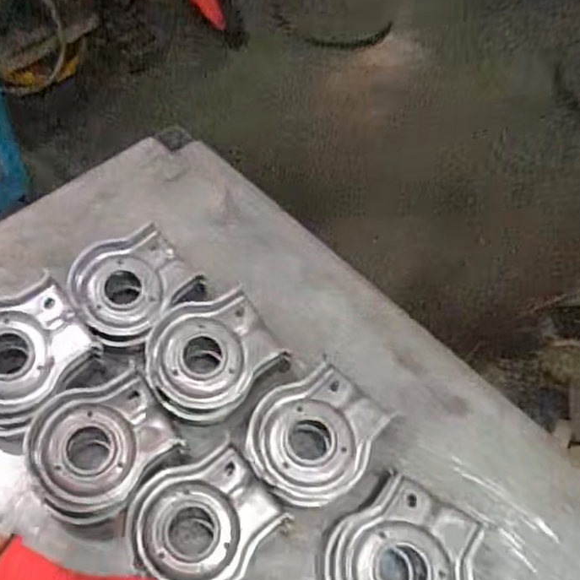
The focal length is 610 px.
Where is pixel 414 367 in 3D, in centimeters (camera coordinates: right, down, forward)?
(12.3, 8.0, 63.6)

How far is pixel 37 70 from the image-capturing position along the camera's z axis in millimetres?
1898

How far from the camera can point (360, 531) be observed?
51.6cm

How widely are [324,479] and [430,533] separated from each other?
0.314 feet

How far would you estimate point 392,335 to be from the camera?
25.62 inches

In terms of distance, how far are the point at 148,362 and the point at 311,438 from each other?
6.67 inches

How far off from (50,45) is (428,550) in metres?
1.901

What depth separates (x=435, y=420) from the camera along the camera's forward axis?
0.612m

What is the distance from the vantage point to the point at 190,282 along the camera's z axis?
0.623m

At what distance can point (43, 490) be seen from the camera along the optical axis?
50.0cm

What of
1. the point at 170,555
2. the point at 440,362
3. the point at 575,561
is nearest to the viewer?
the point at 170,555

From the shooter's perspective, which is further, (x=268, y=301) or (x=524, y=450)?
(x=268, y=301)

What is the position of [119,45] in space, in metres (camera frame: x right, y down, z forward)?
(-0.593, -0.840, 2.094)

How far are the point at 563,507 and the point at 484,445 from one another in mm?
83

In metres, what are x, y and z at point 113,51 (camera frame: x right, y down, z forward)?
(-0.620, -0.828, 2.113)

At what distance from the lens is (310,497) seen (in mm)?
520

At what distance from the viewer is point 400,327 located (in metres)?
0.658

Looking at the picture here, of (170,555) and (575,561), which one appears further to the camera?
(575,561)

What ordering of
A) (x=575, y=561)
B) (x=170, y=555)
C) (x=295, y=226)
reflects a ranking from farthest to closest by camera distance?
(x=295, y=226), (x=575, y=561), (x=170, y=555)

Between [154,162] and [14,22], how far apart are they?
1.534 metres

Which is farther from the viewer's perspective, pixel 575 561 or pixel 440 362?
pixel 440 362

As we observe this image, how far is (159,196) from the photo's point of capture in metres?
0.724

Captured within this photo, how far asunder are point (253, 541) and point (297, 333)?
0.755ft
